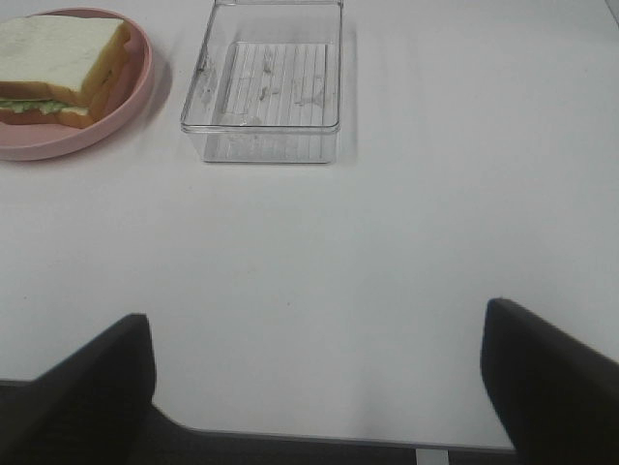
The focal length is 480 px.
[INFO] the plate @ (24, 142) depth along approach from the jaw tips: 0.347 meters
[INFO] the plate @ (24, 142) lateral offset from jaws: 0.255 meters left
